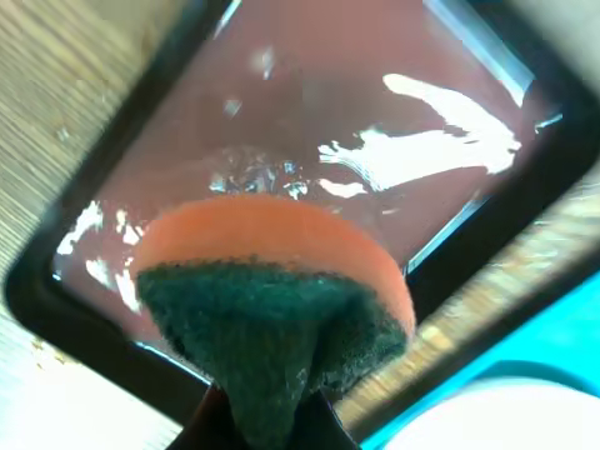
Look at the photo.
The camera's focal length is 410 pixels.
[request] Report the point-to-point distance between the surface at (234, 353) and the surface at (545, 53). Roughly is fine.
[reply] approx. 21 cm
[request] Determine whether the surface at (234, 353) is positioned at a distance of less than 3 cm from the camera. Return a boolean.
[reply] false
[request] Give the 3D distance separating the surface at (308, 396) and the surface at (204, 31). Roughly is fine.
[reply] approx. 19 cm
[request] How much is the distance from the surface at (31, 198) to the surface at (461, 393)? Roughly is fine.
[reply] approx. 30 cm
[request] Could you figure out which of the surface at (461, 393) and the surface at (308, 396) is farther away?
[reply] the surface at (461, 393)
